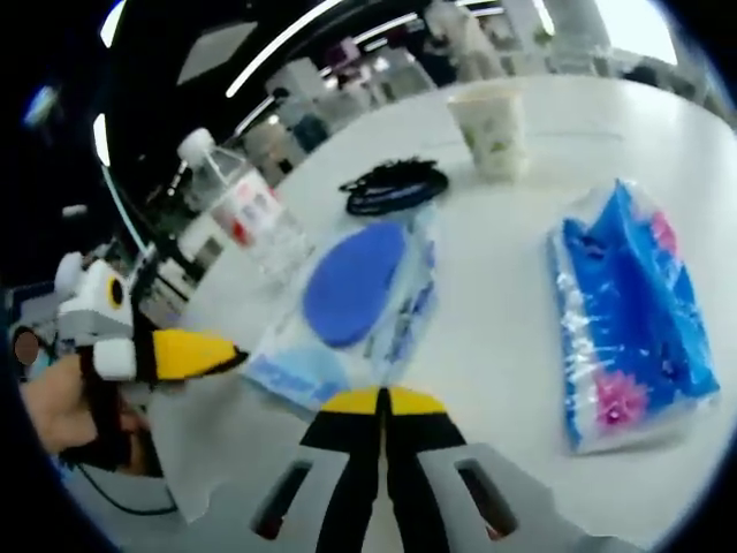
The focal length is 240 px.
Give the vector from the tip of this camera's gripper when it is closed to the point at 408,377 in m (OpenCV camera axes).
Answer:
(0.003, -0.002, -0.003)

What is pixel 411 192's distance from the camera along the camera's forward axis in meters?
0.206

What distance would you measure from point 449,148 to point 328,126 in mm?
2743

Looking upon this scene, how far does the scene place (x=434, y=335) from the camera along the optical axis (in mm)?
134

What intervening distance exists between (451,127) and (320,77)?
517.8cm

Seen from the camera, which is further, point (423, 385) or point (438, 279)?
point (438, 279)

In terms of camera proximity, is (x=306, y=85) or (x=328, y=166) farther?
(x=306, y=85)

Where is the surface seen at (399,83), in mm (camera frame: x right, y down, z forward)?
(171, -1868, 1778)

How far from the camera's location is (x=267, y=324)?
0.696 ft

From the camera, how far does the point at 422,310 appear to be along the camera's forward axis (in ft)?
0.467

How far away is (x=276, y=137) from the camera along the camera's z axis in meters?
3.892

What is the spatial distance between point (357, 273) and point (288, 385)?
9.4 centimetres

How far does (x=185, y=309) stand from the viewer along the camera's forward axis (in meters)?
0.394

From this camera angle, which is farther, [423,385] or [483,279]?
[483,279]

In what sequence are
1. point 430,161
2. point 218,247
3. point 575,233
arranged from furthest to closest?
point 218,247, point 430,161, point 575,233

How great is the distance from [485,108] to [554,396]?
0.196 metres

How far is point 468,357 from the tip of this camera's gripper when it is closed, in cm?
3.8

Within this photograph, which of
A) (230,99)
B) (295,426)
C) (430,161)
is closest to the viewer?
(295,426)

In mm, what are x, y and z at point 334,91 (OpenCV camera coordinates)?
(-511, -2067, 2073)

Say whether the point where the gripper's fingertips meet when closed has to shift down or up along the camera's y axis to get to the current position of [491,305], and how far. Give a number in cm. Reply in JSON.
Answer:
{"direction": "up", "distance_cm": 4.0}

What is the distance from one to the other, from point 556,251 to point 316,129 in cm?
342.2

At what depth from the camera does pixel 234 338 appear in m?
0.228

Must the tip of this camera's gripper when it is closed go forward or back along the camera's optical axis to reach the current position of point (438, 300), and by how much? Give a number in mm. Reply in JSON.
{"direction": "forward", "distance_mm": 21}

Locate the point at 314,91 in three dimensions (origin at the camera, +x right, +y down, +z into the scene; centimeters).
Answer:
(-132.5, -377.0, 370.9)

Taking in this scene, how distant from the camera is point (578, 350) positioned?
0.087m

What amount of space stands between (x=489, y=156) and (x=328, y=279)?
0.174m

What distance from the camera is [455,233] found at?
178 mm
